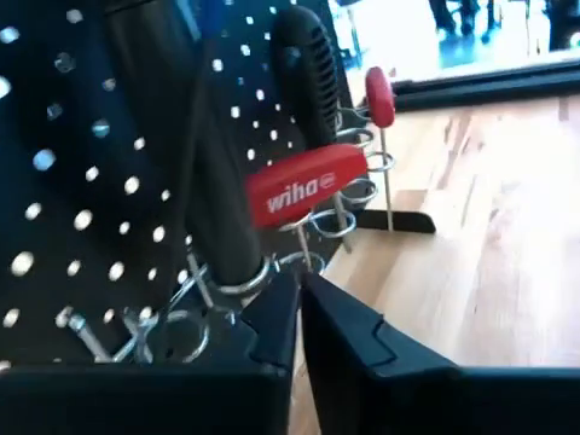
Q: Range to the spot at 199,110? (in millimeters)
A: Maybe 120 mm.
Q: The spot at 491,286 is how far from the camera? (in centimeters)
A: About 27.8 cm.
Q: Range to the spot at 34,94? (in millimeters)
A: Around 129 mm.
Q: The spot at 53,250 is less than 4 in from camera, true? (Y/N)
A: N
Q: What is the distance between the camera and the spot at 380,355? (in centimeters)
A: 6.2 cm or so.
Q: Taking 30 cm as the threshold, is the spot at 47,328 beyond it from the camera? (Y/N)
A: N
